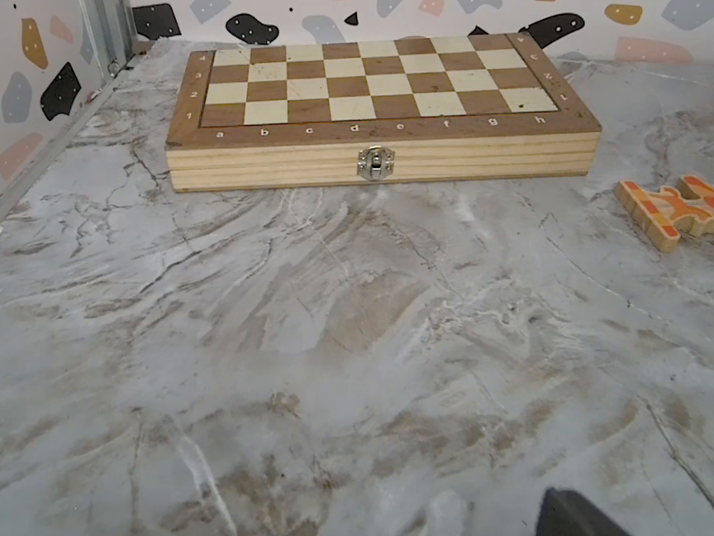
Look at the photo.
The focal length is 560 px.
Operator: What's the depth to the folded wooden chessboard @ column 376, row 106?
[A] 63.0 centimeters
[B] 33.1 centimeters
[C] 17.4 centimeters
Robot: B
Operator: Where along the depth axis is the surface at column 370, row 69, counting from the camera?
[A] 36.4 centimeters
[B] 59.9 centimeters
Robot: A
Operator: What's the depth to the surface at column 402, row 522?
[A] 20.4 centimeters
[B] 30.6 centimeters
[C] 45.8 centimeters
Robot: A
